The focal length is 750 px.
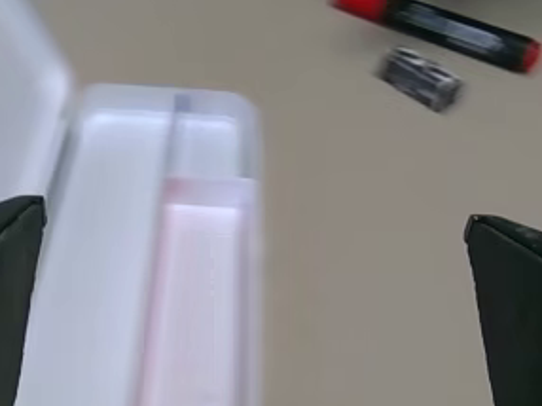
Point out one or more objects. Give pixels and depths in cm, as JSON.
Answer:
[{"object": "case", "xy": [72, 260], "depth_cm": 29.0}]

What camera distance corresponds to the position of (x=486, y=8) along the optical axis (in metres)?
0.474

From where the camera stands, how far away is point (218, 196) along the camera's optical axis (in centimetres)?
32.5

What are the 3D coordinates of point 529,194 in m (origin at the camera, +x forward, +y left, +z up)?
(0.351, -0.117, 0.004)

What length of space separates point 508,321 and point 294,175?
236 mm

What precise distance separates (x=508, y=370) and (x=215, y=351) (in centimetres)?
16.8

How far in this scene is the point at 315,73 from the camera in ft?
1.333

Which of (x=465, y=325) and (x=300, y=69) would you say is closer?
(x=465, y=325)

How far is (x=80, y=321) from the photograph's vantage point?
0.884 feet

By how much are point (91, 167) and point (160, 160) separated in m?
0.031

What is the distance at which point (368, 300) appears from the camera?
0.956 ft

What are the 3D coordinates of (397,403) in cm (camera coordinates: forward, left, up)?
(26.0, -4.3, -6.8)

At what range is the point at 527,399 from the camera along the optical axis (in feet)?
0.337

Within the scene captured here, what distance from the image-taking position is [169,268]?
29.1 centimetres

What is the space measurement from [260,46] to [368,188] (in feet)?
0.404

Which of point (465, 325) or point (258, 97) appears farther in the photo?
point (258, 97)

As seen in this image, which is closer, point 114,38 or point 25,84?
point 25,84

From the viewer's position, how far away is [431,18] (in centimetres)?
43.8
